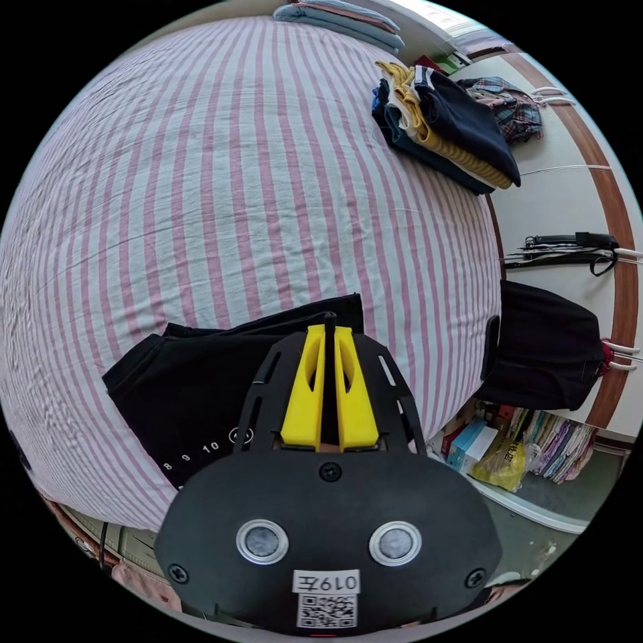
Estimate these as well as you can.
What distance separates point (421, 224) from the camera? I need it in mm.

Around 407 millimeters.

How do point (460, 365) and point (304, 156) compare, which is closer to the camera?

Point (304, 156).

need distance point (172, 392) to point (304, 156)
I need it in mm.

Around 483 millimeters.

